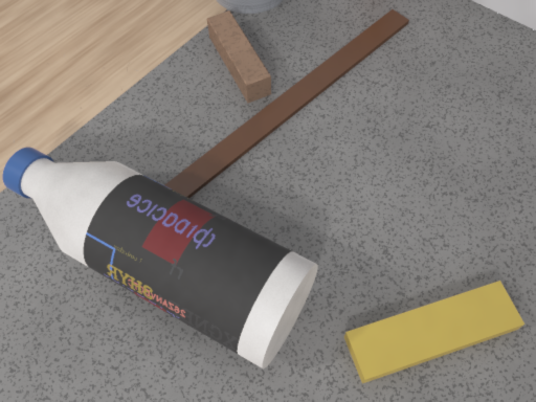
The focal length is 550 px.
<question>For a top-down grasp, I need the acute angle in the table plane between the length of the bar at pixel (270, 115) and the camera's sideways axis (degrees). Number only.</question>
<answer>44</answer>
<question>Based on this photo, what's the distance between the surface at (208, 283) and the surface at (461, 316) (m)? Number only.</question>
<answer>0.15</answer>
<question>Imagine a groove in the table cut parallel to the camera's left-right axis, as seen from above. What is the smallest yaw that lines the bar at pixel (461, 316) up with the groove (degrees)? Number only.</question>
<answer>18</answer>
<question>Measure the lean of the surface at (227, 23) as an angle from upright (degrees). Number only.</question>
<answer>90</answer>
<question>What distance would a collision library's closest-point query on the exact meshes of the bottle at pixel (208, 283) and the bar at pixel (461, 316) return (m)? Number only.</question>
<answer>0.03</answer>
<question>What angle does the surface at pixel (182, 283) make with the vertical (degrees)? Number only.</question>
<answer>52</answer>
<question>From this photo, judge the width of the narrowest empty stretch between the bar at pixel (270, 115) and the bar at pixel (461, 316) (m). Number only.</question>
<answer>0.14</answer>
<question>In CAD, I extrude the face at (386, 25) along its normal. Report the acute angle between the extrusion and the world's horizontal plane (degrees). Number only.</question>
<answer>90</answer>
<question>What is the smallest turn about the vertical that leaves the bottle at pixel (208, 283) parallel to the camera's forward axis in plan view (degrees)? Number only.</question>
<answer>58</answer>
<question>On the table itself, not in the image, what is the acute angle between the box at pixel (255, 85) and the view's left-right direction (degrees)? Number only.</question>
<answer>65</answer>
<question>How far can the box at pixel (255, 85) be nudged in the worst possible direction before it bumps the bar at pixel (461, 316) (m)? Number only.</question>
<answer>0.19</answer>
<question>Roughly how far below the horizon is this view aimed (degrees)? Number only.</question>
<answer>61</answer>
